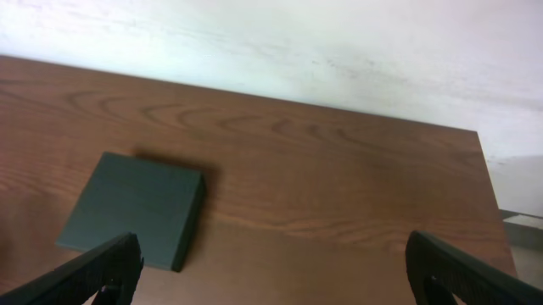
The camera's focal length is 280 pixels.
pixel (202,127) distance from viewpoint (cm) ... 68.9
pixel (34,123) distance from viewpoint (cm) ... 65.7
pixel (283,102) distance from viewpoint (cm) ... 74.6
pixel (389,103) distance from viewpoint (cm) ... 71.6
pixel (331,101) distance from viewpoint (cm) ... 74.4
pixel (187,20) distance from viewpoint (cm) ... 60.3
